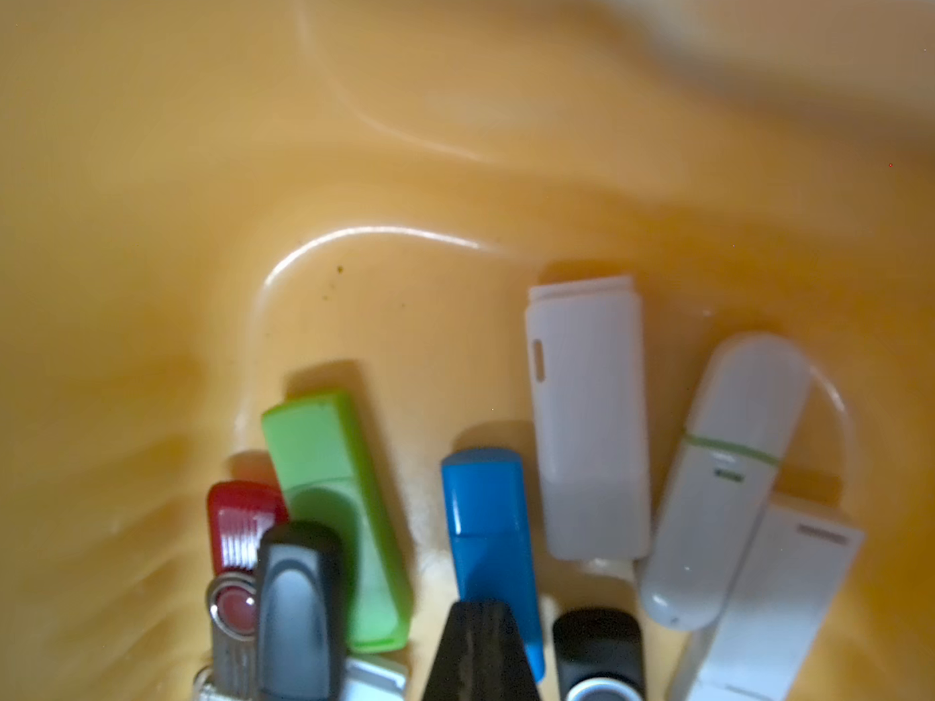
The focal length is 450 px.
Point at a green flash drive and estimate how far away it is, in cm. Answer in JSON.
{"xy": [334, 518], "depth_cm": 10.0}
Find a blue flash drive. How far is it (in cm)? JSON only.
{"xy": [488, 532], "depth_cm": 9.4}
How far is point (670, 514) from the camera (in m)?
0.089
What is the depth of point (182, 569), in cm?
11.3
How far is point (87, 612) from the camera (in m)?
0.092
